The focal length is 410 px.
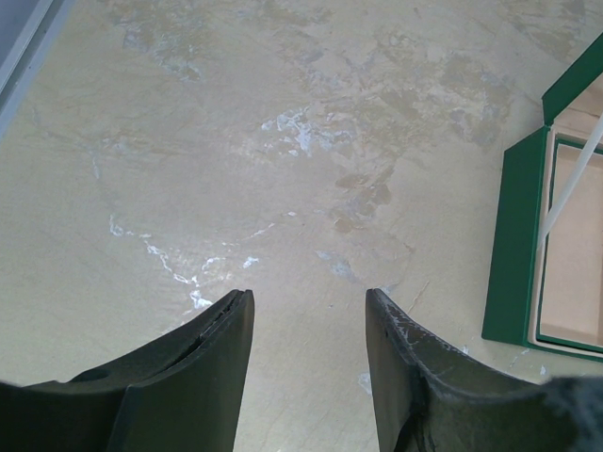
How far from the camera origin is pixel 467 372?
73mm

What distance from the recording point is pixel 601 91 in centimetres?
28.2

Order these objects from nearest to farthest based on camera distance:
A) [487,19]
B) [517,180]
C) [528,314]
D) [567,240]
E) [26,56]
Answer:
1. [528,314]
2. [567,240]
3. [517,180]
4. [26,56]
5. [487,19]

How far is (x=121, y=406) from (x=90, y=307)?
0.969 feet

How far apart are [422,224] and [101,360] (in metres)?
0.274

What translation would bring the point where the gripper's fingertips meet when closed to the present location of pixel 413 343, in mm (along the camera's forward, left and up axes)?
(-57, -23, 0)

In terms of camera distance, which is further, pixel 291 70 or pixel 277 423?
pixel 291 70

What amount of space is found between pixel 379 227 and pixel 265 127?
129 millimetres

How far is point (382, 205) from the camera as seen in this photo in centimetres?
34.2

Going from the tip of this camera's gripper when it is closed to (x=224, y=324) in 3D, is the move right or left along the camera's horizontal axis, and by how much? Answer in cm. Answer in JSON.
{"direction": "left", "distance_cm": 2.2}

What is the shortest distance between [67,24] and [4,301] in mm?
231

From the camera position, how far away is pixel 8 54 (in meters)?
0.350

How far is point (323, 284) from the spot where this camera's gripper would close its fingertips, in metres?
0.181

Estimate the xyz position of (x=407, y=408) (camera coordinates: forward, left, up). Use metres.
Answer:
(0.073, -0.020, -0.034)

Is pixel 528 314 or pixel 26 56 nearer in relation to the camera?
pixel 528 314

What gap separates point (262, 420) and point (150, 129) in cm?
24.8

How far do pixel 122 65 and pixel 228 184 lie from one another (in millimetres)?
136

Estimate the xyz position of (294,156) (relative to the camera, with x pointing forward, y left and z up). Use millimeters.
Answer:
(345, 5, 58)

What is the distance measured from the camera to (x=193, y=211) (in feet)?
1.088

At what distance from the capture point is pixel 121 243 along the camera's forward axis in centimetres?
32.4

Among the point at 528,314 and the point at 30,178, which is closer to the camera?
the point at 528,314

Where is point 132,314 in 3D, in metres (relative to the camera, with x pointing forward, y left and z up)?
(0.315, 0.128, -0.068)

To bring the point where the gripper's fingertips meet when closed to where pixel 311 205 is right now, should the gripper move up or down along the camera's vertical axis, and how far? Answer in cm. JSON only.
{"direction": "up", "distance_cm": 4.3}

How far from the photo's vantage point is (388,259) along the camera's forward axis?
33.4cm

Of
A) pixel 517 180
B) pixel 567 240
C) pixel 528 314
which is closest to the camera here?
pixel 528 314

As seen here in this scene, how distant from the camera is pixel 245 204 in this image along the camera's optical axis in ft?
1.099

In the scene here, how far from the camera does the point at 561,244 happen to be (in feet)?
0.993
